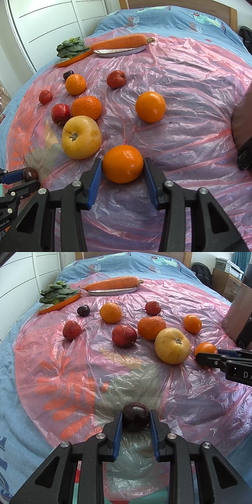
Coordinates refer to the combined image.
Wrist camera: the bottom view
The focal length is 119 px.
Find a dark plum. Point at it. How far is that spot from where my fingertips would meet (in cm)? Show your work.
Where the fingertips would meet: at (134, 414), depth ≈ 13.1 cm
Dark plum: at (135, 416), depth ≈ 10.3 cm
Ahead = object depth − fingertip depth = 10.3 − 13.1 = -2.8 cm
Right of the fingertips ≈ 0.1 cm
Down from the fingertips ≈ -0.4 cm
Distance = √(ahead² + right² + down²) = √((-2.8)² + 0.1² + (-0.4)²) = 2.8 cm
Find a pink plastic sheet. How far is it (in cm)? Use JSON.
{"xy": [76, 360], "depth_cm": 14.6}
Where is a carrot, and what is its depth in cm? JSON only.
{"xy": [111, 284], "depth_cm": 28.3}
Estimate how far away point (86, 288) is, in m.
0.270
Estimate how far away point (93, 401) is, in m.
0.121
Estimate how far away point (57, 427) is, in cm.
10.3
